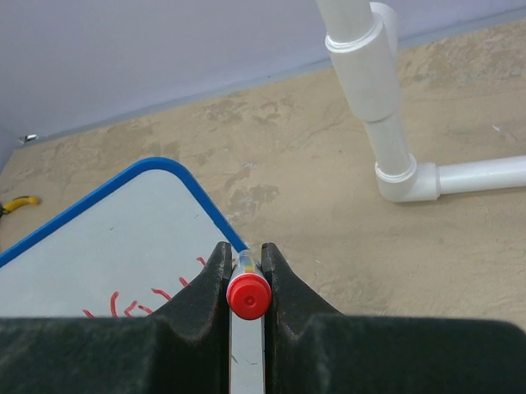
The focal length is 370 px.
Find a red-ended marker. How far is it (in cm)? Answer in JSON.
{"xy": [248, 287], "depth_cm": 9.2}
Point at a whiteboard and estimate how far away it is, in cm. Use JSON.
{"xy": [101, 265], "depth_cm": 20.9}
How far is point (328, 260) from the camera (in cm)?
34.6
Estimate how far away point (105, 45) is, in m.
0.540
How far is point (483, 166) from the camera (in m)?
0.301
